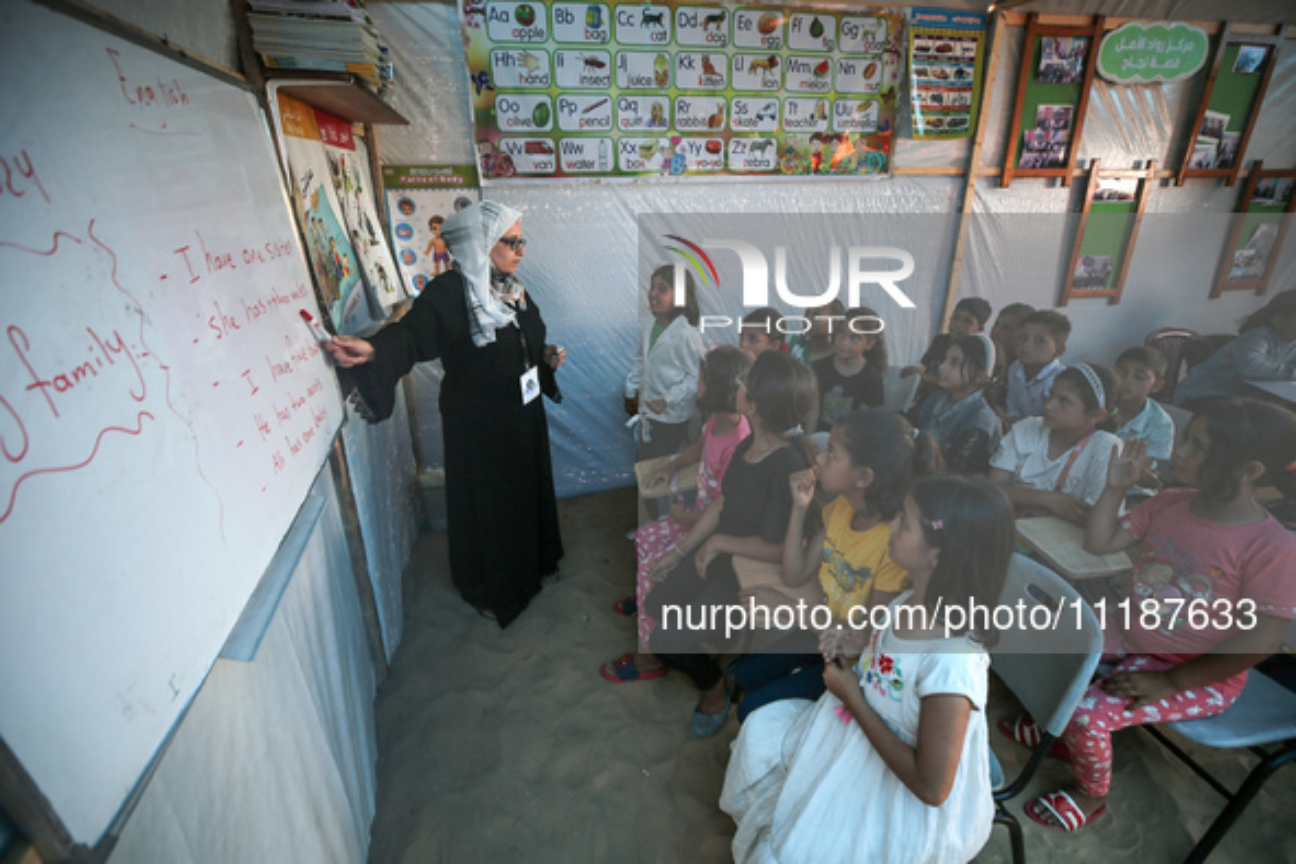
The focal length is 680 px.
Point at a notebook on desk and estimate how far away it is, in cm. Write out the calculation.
Location: (1069, 549)
Edges: (1018, 523), (1123, 571)
Span in the image = √((1123 − 1018)² + (571 − 523)²) = 115 px
Physical span ≈ 25.3 cm
Distance = focal length × physical span ÷ span in the image = 680 × 25.3 ÷ 115 = 149.6 cm
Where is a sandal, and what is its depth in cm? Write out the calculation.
Location: (1060, 812)
Edges: (1025, 808), (1101, 814)
Span in the image = √((1101 − 1025)² + (814 − 808)²) = 76 px
Physical span ≈ 16.9 cm
Distance = focal length × physical span ÷ span in the image = 680 × 16.9 ÷ 76 = 151.2 cm
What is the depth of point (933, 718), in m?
1.042
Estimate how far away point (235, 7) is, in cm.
133.2
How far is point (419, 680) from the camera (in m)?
1.881
